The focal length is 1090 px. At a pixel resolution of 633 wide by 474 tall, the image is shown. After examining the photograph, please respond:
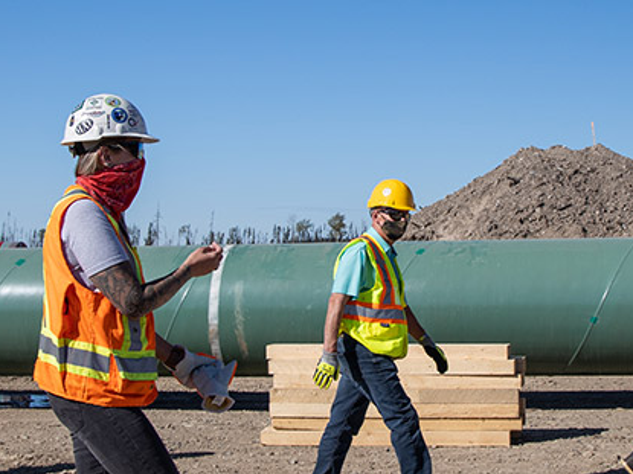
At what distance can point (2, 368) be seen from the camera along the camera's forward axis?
38.8ft

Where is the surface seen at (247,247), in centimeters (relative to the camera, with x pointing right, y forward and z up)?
(-70, 1163, -12)

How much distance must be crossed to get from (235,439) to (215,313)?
2.00 metres

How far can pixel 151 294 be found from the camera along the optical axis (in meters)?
3.39

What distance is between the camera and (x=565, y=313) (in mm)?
10398

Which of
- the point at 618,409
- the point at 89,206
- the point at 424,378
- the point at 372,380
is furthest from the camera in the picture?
the point at 618,409

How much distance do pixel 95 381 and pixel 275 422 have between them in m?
5.67

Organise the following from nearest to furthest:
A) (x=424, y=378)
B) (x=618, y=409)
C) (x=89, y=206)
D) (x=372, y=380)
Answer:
(x=89, y=206) < (x=372, y=380) < (x=424, y=378) < (x=618, y=409)

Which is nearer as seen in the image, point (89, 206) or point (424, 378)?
point (89, 206)

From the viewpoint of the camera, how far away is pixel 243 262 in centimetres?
1131

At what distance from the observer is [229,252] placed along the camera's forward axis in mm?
11699

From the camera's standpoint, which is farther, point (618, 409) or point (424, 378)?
point (618, 409)

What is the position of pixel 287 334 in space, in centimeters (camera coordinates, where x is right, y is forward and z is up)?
(-27, 1085, -98)

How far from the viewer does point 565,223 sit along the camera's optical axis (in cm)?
2121

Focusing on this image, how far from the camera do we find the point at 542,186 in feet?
73.2

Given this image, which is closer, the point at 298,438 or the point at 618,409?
the point at 298,438

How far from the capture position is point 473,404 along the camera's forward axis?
873 centimetres

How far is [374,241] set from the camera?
621 cm

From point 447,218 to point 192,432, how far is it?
46.8ft

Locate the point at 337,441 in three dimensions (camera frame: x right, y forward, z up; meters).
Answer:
(0.13, 6.23, -1.18)

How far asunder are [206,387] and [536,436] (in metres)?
5.81

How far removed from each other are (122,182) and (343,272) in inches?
100

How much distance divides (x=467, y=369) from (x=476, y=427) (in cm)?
48
